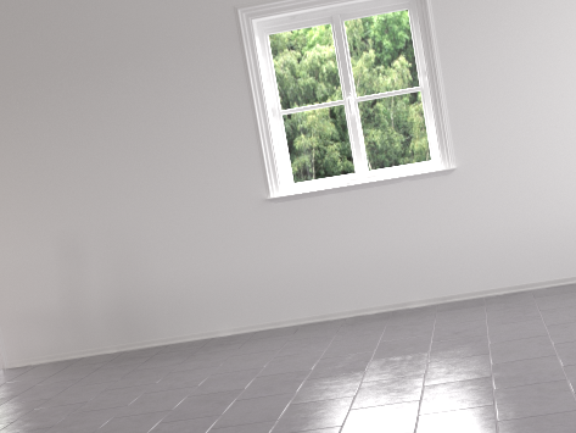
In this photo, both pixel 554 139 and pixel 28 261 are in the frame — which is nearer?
pixel 554 139

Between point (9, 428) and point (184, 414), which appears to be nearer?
point (184, 414)

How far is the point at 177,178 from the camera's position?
285 inches

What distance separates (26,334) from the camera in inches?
295

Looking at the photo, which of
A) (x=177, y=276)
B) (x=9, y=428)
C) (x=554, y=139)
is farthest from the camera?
(x=177, y=276)

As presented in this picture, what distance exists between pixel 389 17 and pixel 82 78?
2.05 meters

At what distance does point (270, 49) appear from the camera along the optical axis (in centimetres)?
728

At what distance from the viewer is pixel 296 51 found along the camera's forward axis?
725 centimetres

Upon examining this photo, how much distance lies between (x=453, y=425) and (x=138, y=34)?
13.5ft

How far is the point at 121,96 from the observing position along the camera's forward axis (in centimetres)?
725

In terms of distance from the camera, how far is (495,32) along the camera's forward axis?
682 cm

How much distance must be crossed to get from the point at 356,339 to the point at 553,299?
1.23 m

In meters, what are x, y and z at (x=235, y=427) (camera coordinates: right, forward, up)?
(-0.22, 4.53, -0.89)

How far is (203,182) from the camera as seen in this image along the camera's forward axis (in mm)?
7203

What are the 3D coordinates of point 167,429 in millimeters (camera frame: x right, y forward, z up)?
(-527, 4716, -932)

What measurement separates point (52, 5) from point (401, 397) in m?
4.01

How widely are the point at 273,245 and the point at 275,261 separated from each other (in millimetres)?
106

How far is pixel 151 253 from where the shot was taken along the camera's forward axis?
23.9 ft

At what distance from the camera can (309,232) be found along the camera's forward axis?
711cm

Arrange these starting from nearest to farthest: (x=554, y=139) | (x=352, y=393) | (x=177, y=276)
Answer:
(x=352, y=393) < (x=554, y=139) < (x=177, y=276)

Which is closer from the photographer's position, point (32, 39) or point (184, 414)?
point (184, 414)

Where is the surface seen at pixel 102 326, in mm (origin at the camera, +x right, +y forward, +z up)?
(-1250, 7389, -746)

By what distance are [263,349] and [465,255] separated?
1.50 m
